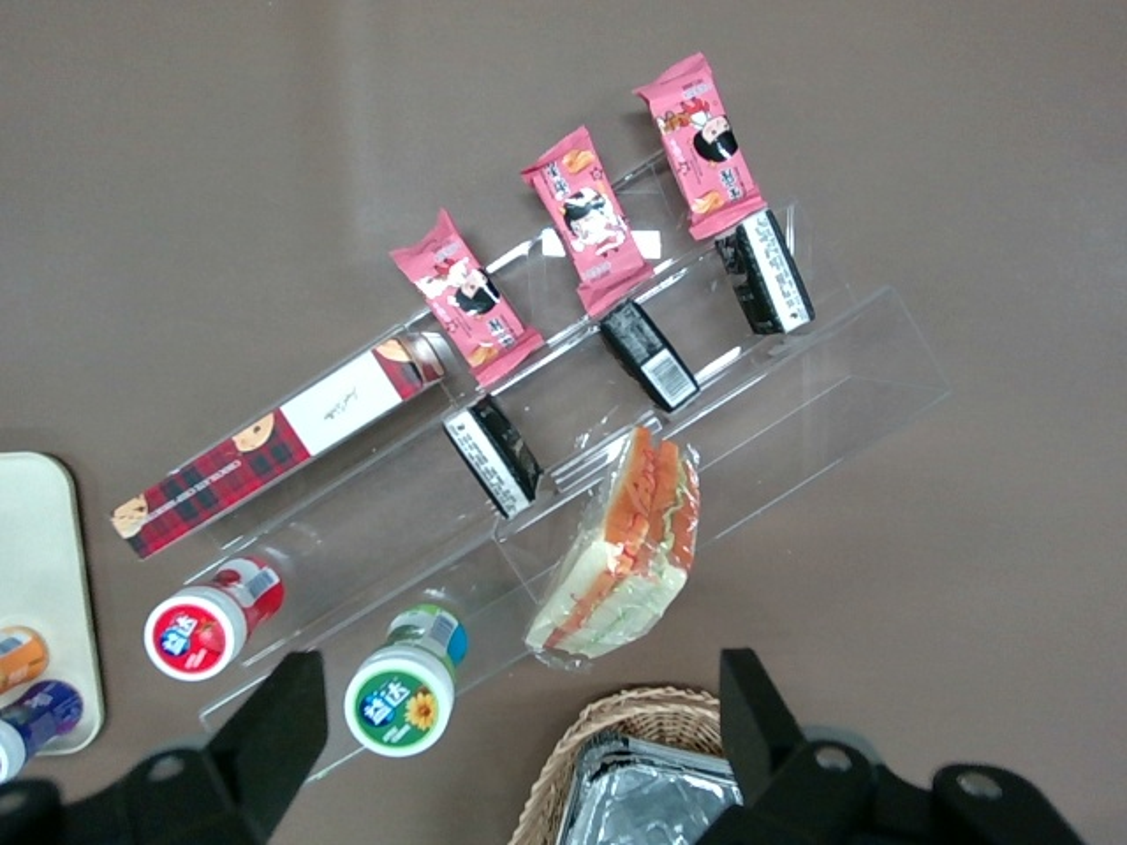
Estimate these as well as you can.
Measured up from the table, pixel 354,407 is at four inches.
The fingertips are sixteen inches off the table.
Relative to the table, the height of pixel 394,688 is nine inches.
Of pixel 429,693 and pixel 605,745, pixel 429,693 is higher.
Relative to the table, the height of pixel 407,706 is nine inches.
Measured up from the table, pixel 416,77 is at zero inches.
